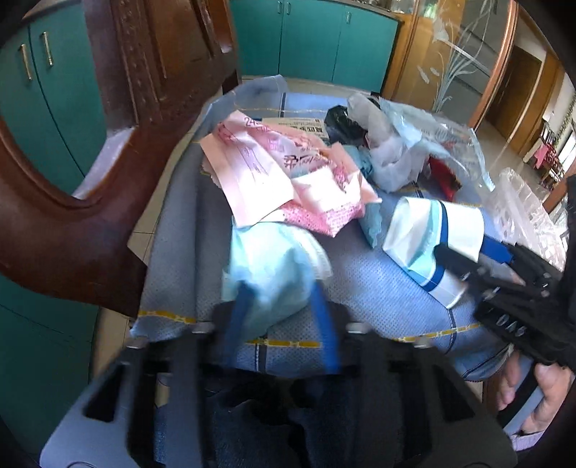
Seen from the camera, of the crumpled pink printed wrapper seen at [288, 172] and the crumpled pale-blue paper wad seen at [268, 268] the further one is the crumpled pink printed wrapper.
The range from the camera to the surface at [276, 381] is 5 inches.
The surface at [452, 223] and the crumpled pink printed wrapper seen at [288, 172] sit about 5 inches from each other.
The 3D distance between the surface at [340, 235] and the crumpled pale-blue paper wad seen at [268, 268] comes to 4 inches.
The depth of the surface at [224, 233] is 7 inches.
The surface at [292, 104] lies at a distance from the surface at [276, 381] of about 14 inches.
The photo places the surface at [292, 104] at a depth of 13 inches.
As the crow flies, the surface at [341, 322] to the surface at [410, 189] is 8 inches.
